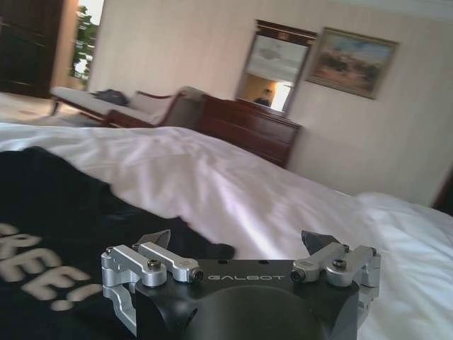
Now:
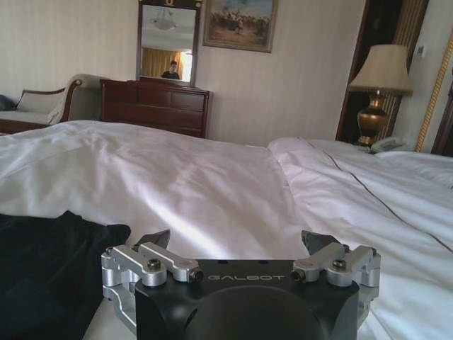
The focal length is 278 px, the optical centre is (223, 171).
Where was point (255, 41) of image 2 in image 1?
[360, 85]
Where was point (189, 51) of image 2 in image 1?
[288, 83]
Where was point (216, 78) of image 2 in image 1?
[311, 114]
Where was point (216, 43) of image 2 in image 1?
[319, 81]
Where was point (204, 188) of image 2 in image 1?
[301, 227]
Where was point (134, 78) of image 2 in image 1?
[232, 98]
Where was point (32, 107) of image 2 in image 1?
[140, 106]
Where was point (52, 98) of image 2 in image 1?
[158, 102]
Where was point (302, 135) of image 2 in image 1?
[390, 192]
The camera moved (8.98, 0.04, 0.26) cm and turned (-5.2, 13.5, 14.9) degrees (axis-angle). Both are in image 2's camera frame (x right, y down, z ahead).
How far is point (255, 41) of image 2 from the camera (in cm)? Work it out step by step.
Same point in image 1: (360, 85)
Lens distortion: small
Without the rotation = (360, 85) rotated by (5.2, -13.5, -14.9) degrees = (262, 41)
Shift in x = 262 − 255 = 7 px, too small to triangulate
Estimated depth ≈ 314.9 cm
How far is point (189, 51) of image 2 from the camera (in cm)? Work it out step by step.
Same point in image 1: (288, 83)
Lens distortion: small
Without the rotation = (288, 83) rotated by (5.2, -13.5, -14.9) degrees = (195, 51)
Shift in x = 195 − 189 = 6 px, too small to triangulate
Estimated depth ≈ 317.7 cm
